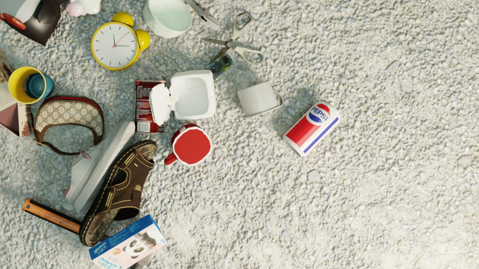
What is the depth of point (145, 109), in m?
0.984
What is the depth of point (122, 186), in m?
0.936
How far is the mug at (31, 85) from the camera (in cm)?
97.8
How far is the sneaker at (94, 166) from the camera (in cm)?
98.8
